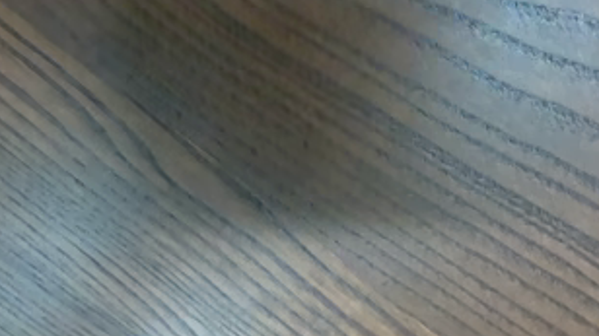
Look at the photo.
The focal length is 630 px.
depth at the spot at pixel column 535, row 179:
20.1 centimetres
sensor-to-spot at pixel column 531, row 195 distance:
20.2 centimetres
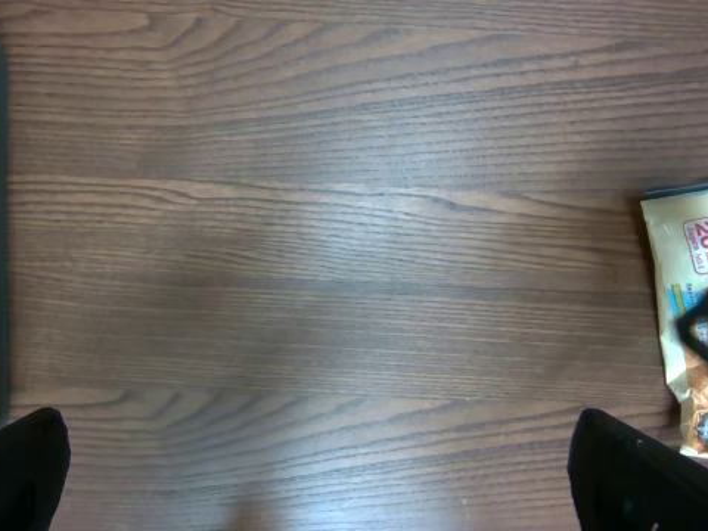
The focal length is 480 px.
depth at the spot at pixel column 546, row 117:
37.9 centimetres
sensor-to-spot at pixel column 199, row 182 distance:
35.0 centimetres
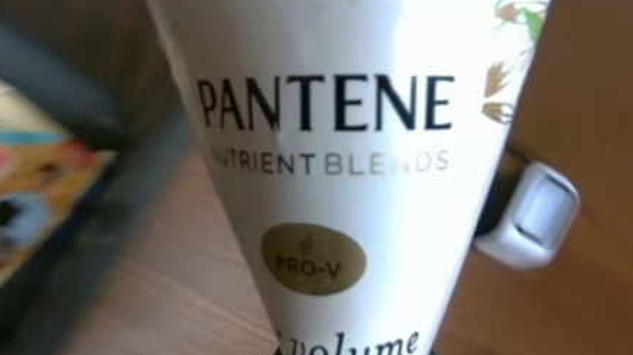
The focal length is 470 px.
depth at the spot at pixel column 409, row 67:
4.8 centimetres
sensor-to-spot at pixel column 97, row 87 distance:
43.3 centimetres
